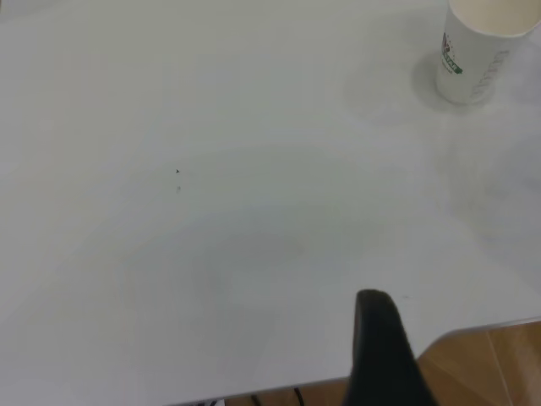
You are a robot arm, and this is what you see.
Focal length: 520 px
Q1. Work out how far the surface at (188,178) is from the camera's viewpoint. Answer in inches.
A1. about 21.6in

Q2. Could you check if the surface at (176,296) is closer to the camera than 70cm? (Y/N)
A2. Y

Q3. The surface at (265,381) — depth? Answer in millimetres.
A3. about 458mm

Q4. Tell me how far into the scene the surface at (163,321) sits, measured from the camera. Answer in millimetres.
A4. about 485mm

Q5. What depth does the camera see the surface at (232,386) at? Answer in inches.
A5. about 18.0in

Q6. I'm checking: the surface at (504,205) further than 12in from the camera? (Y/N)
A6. Y

